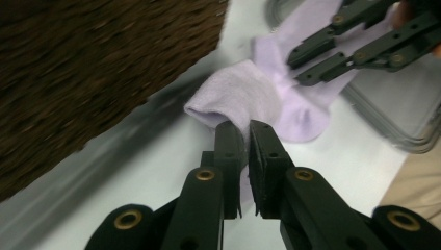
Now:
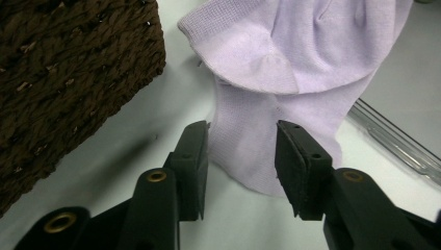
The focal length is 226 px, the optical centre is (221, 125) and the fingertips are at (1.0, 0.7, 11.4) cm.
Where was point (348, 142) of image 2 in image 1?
[338, 110]
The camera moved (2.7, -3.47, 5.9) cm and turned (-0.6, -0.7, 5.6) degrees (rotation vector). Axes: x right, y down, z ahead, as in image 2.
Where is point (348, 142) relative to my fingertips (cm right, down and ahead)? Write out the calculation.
Same point in image 1: (338, 110)
Lens distortion: small
Corrected for the turn = (338, 110) rotated by (0.6, 0.7, -5.6) degrees = (339, 96)
Disparity in y = 96 - 142 = -46 px
Pixels from centre = 96 - 125 = -29 px
Depth = (focal length * move down - pixels from centre * move ahead) / disparity = (226 * (-3.47) - (-29) * 5.9) / (-46) = (-784.22 - (-171.1)) / (-46) = -613.12 / (-46) = 13.3 cm
Right of the camera = (x - centre x) * depth / focal length = (348 - 221) * 13.3 / 226 = 7.5 cm
Down from the camera = (y - centre y) * depth / focal length = (142 - 125) * 13.3 / 226 = 1.0 cm
From the fingertips = (right, down, depth) - fingertips = (7.5, 1.0, 13.3) - (1.0, 0.7, 11.4) = (6.5, 0.3, 1.9) cm
Between the fingers? no
